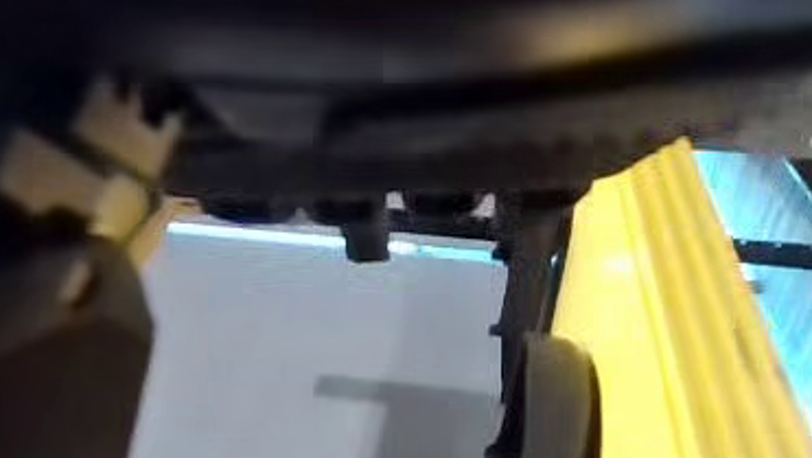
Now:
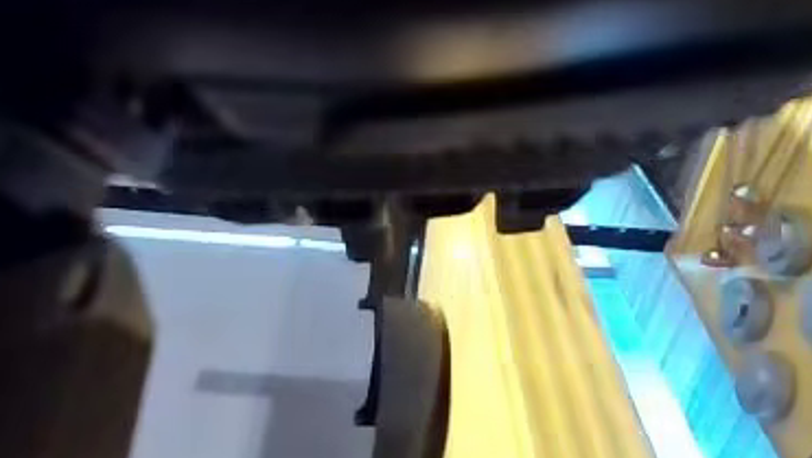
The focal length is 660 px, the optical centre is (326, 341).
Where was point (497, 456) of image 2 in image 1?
out of view
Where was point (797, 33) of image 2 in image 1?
on the gripper
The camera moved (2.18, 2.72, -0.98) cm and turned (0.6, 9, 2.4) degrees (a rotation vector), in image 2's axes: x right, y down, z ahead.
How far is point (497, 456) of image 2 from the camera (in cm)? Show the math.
Match in image 1: out of view, so can't triangulate
Estimated depth ≈ 26.6 cm
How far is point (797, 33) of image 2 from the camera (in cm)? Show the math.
Match in image 1: it moves with the camera, so can't triangulate
Estimated depth ≈ 4.9 cm
